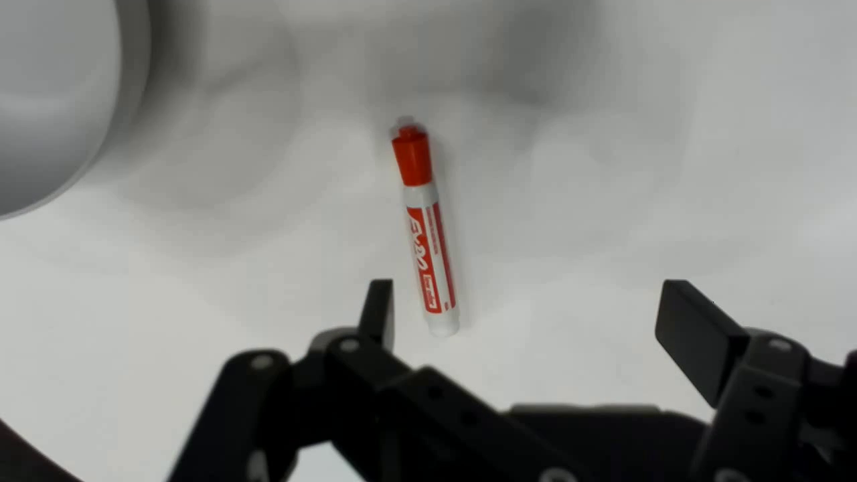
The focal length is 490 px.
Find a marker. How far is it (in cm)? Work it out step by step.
Pixel: (428, 248)
Edges: (406, 121), (444, 335)
Apparent size = √((444 − 406)² + (335 − 121)²) = 217 px
Physical size ≈ 12.5 cm
Depth = focal length × physical size / apparent size = 490 × 12.5 / 217 = 28.2 cm
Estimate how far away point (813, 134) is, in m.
0.252
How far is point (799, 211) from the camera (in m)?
0.271
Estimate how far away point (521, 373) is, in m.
0.320
